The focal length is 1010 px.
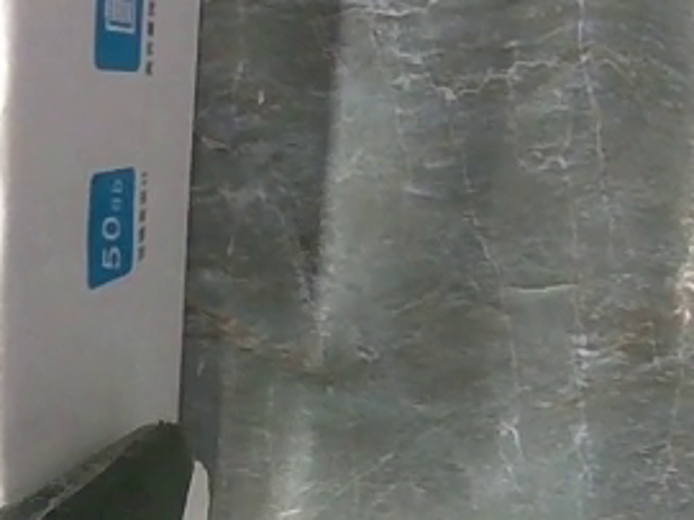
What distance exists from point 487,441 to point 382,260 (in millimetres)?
37

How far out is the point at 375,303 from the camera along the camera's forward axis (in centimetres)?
17.3

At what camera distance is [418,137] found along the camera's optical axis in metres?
0.167

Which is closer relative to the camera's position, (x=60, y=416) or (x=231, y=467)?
(x=60, y=416)

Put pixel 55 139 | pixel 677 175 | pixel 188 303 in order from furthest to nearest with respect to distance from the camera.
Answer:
pixel 188 303
pixel 677 175
pixel 55 139

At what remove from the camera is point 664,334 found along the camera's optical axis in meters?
0.163

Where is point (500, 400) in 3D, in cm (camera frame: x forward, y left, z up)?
(17.1, -2.7, -2.4)

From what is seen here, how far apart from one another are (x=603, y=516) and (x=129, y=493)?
84mm

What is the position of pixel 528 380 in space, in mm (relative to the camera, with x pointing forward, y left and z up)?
(169, -31, -21)

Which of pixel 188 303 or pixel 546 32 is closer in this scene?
pixel 546 32

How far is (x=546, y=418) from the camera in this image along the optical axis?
170 millimetres

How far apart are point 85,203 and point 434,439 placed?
0.237ft

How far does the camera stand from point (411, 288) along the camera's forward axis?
17.1cm

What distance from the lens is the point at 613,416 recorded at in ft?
0.548

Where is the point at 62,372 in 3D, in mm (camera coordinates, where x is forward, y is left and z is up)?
(136, 37, -15)

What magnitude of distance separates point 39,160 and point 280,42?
0.056 metres

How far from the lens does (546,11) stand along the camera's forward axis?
15.9 centimetres

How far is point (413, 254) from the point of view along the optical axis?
0.170m

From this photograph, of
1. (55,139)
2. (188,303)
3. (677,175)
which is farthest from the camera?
(188,303)

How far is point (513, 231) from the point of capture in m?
0.166

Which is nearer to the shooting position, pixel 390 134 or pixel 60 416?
pixel 60 416
